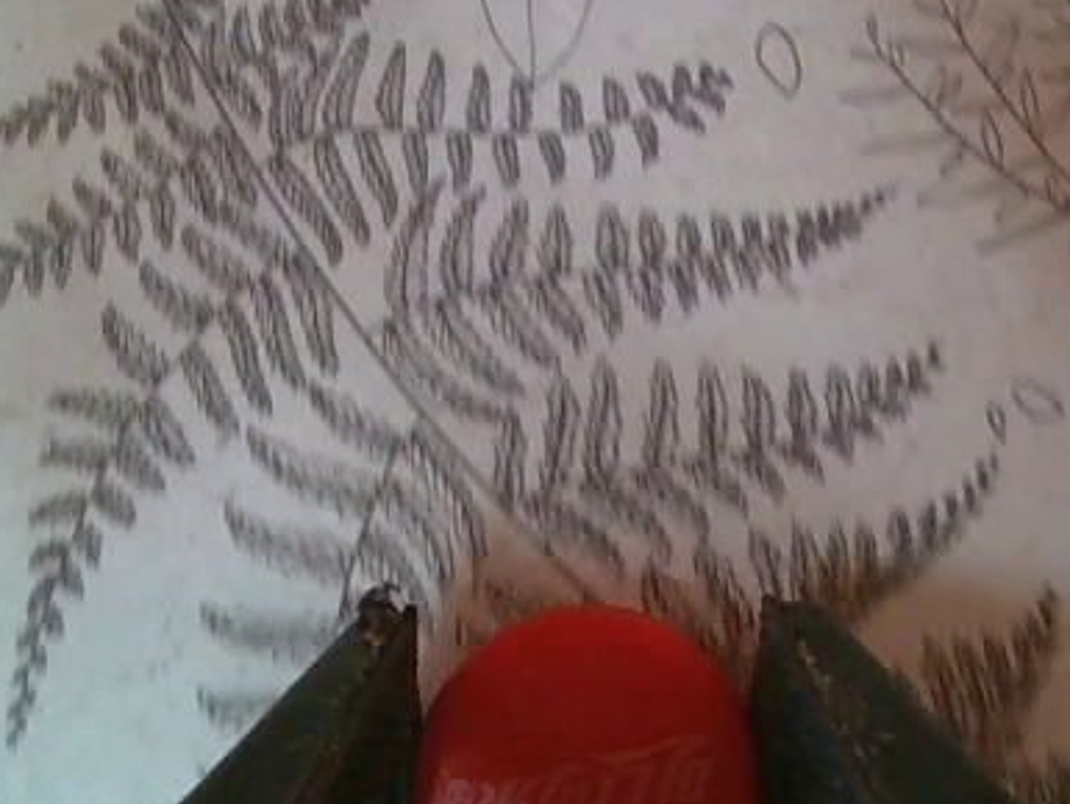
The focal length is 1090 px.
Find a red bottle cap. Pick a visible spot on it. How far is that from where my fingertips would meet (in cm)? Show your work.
Where the fingertips would meet: at (588, 662), depth ≈ 9.6 cm
Red bottle cap: at (590, 769), depth ≈ 8.7 cm
Ahead = object depth - fingertip depth = 8.7 - 9.6 = -0.9 cm
Right of the fingertips ≈ 0.0 cm
Down from the fingertips ≈ 0.6 cm
Distance = sqrt(ahead^2 + right^2 + down^2) = sqrt((-0.9)^2 + 0.0^2 + 0.6^2) = 1.1 cm
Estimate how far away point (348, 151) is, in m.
0.124
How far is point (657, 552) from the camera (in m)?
0.104
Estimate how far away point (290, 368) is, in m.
0.115
